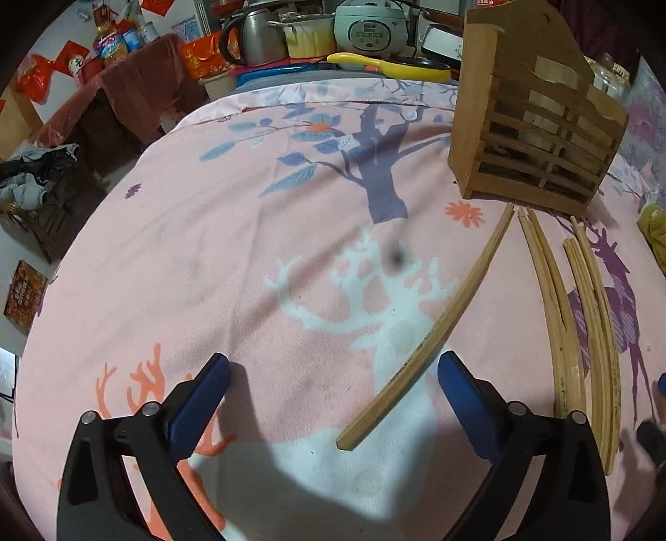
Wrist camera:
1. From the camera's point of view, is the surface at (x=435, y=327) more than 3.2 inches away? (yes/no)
yes
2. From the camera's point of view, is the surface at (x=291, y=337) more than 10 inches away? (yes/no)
no
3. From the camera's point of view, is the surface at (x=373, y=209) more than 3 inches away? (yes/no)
yes
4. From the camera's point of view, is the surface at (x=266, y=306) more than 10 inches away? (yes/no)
no
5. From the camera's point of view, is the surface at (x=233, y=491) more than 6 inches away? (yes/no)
no
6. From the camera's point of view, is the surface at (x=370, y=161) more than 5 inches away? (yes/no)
yes
